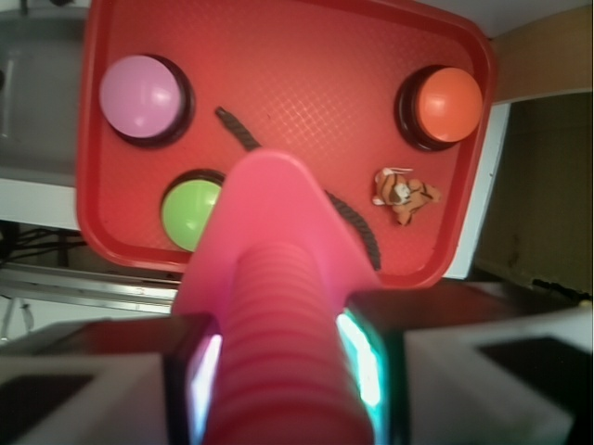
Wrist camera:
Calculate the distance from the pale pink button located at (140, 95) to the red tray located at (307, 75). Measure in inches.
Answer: 6.3 inches.
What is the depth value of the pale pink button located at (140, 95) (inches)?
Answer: 10.4 inches.
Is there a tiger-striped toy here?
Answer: Yes, a small one.
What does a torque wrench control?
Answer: How tightly a fastener is turned.
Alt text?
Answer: A robot gripper hangs over a red tray holding colourful round buttons, a small tiger toy and a dark cord-like object.
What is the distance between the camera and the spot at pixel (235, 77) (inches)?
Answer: 11.7 inches.
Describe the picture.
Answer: Seen from above, a pinkish-red gripper part reaches over a red tray with pink, green and orange domed buttons, a small orange striped toy and a dark, thin textured object.
